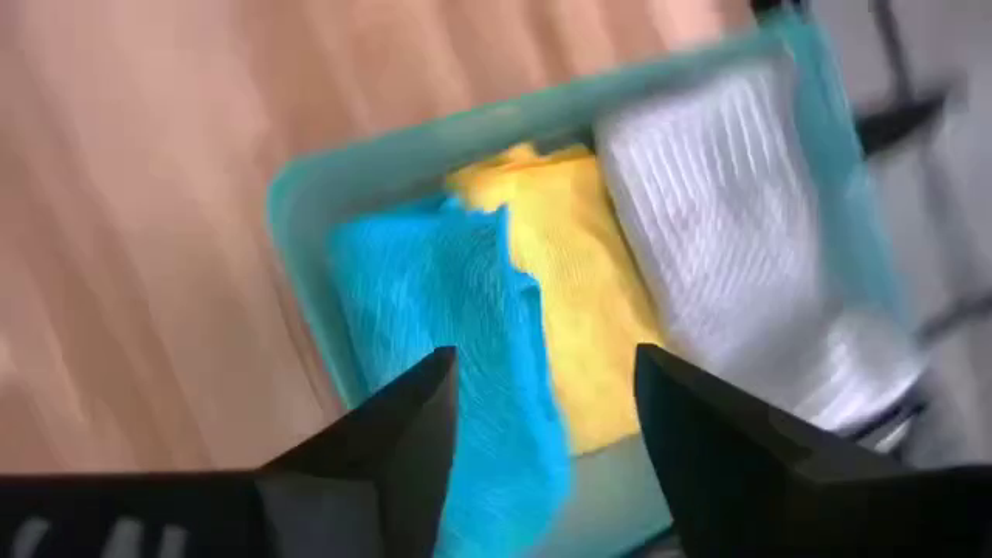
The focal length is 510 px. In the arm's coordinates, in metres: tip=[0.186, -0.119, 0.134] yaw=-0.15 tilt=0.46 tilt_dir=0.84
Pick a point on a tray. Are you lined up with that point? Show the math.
Tray: pixel (296, 192)
Spot straight below the gripper: (448, 325)
Offset right in the image ≈ -0.071 m
Offset up in the image ≈ 0.062 m
Image right, in the arm's axes = (cos(yaw), sin(yaw)) = (cos(-0.15), sin(-0.15)) = (0.989, -0.149)
Image up, in the arm's axes = (-sin(yaw), cos(yaw)) = (0.149, 0.989)
Move = offset right · image right + offset up · image up = -0.071 · (0.989, -0.149) + 0.062 · (0.149, 0.989) = (-0.061, 0.072) m
Target = tip + move = (0.186, -0.119) + (-0.061, 0.072) = (0.125, -0.047) m
Length of the move = √((-0.061)² + 0.072²) = 0.094 m
Lined up (within 0.02 m)? 0.094 ≥ 0.02, so no
